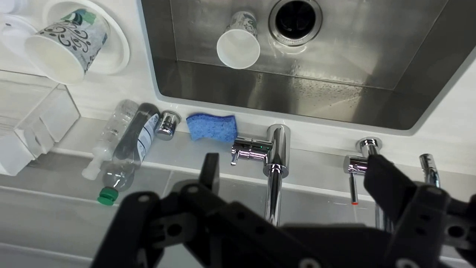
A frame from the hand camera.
> If the picture were mirrored top-to-bottom, would the blue sponge then sit nearer the bottom edge than the paper cup?
no
> If the photo is revealed on screen with a downward wipe, which of the blue sponge or the paper cup shows up first?
the paper cup
